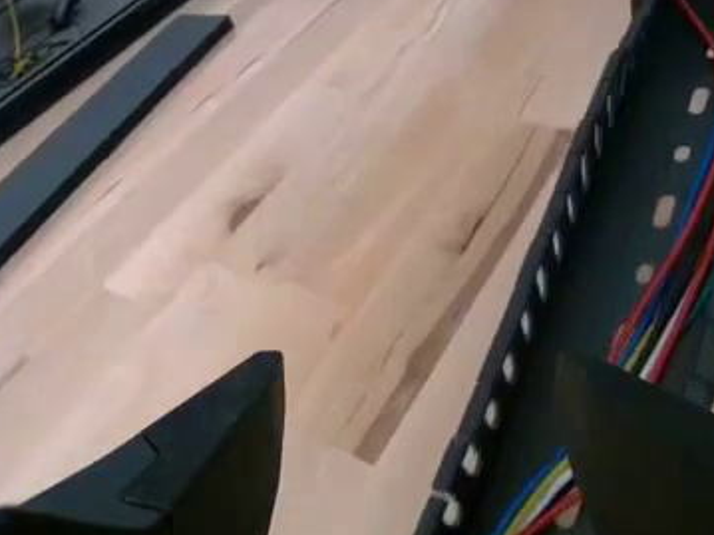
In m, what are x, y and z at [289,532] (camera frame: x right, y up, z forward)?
(-0.022, -0.086, 0.208)

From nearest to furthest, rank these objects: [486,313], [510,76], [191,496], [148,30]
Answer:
[191,496] → [486,313] → [510,76] → [148,30]

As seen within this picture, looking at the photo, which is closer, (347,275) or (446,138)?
(347,275)

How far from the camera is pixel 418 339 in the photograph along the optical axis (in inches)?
9.75

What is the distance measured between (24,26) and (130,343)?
2.45 metres

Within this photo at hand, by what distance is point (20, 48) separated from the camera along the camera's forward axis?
2.21 meters

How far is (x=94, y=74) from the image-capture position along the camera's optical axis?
443 mm

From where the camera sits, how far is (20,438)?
25.7 centimetres

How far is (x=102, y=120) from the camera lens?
39.4cm

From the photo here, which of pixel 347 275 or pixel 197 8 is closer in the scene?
pixel 347 275

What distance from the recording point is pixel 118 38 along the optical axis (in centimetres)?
45.2

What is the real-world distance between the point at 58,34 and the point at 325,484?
2383mm

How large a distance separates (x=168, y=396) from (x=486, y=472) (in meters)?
0.13

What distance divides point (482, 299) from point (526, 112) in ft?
0.40

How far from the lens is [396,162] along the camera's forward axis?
32.1 cm

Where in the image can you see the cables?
(695,209)

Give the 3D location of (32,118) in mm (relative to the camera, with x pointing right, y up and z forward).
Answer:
(-209, 96, 417)

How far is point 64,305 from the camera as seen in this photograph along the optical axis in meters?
0.30
